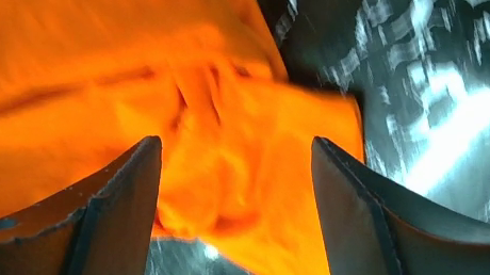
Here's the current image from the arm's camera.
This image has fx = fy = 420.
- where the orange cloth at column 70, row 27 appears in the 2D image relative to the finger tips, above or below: above
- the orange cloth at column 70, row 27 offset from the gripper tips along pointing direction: 71 mm
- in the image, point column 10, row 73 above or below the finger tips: above
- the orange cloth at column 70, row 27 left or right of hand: left
